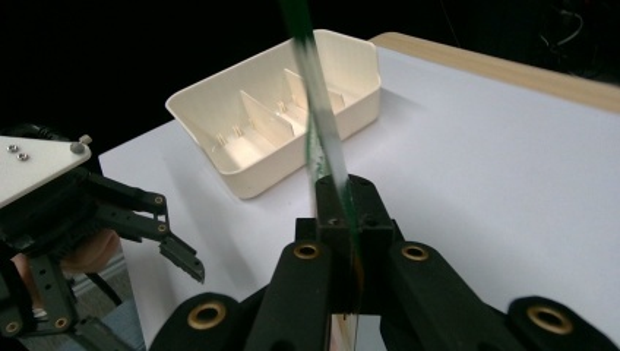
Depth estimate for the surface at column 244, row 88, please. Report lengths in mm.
Around 425 mm.
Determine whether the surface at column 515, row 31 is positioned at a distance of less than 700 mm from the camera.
No.
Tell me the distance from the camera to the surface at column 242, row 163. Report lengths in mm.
Around 410 mm.
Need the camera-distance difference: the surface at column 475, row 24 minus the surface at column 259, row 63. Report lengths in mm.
Around 869 mm.
